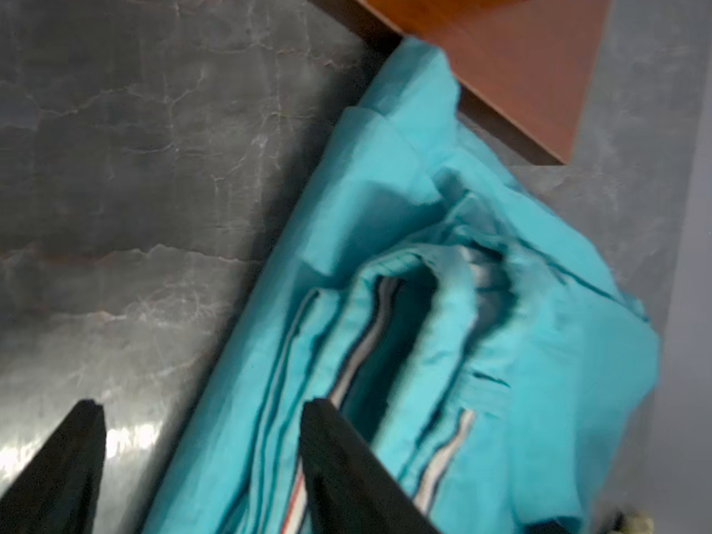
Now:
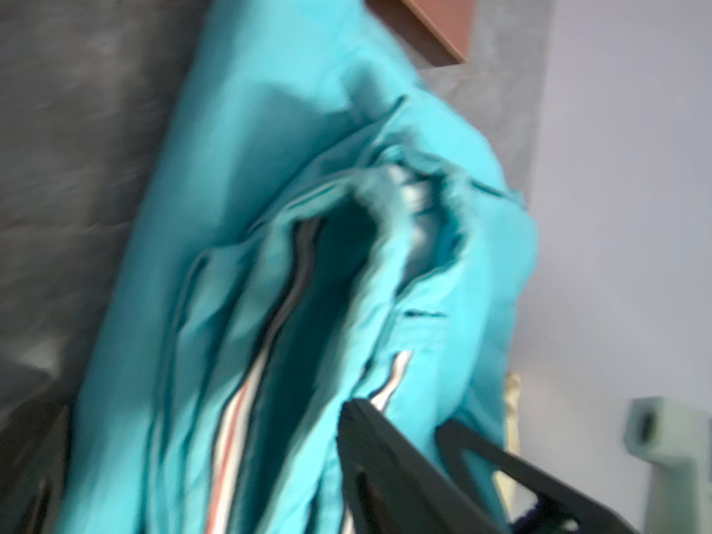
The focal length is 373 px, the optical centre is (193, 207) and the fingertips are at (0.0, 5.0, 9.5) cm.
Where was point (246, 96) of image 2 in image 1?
[356, 189]
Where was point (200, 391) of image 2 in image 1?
[300, 389]
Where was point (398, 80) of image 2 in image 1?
[489, 179]
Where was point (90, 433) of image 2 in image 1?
[221, 396]
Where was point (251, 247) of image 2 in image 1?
[346, 291]
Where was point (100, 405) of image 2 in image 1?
[230, 379]
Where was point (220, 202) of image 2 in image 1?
[331, 258]
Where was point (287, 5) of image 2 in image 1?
[394, 129]
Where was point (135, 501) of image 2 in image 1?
[244, 457]
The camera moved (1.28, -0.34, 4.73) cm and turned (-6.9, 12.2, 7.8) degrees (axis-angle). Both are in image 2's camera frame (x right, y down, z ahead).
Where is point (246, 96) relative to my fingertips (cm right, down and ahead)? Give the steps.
Same point in image 1: (356, 189)
Lens distortion: small, but non-square pixels can throw off triangulation
Depth: about 9.7 cm
Right of the camera: about 1.4 cm
Down from the camera: about -2.7 cm
From the fingertips = (right, down, depth) - fingertips = (1.4, -2.7, 9.7) - (0.0, 5.0, 9.5) = (1.4, -7.7, 0.2) cm
Would the fingertips close on that exact spot? no
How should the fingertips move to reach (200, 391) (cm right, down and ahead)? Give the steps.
Same point in image 1: (300, 389)
Lens distortion: small
Corrected for the turn = (300, 389) rotated by (6.9, -12.2, -7.8) degrees = (234, 321)
Disparity in y = 321 - 391 = -70 px
Pixels from centre = 321 - 207 = 114 px
Depth = (focal length * move down - pixels from centre * move ahead) / disparity = (373 * (-0.34) - 114 * 4.73) / (-70) = (-126.82 - 539.22) / (-70) = -666.04 / (-70) = 9.5 cm
Right of the camera: about 0.2 cm
Down from the camera: about 4.4 cm
From the fingertips = (right, down, depth) - fingertips = (0.2, 4.4, 9.5) - (0.0, 5.0, 9.5) = (0.2, -0.6, 0.0) cm
Would the fingertips close on that exact spot? yes
